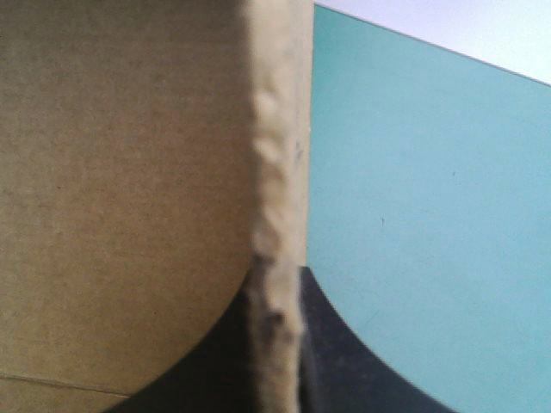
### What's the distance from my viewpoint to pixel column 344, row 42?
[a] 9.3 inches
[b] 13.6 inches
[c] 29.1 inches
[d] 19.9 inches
d

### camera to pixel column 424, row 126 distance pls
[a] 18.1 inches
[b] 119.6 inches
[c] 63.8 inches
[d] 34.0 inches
a

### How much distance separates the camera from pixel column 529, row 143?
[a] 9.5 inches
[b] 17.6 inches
b

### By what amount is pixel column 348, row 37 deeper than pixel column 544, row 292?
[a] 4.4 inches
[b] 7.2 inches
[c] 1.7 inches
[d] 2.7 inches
a

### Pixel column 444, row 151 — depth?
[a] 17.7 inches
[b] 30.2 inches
a

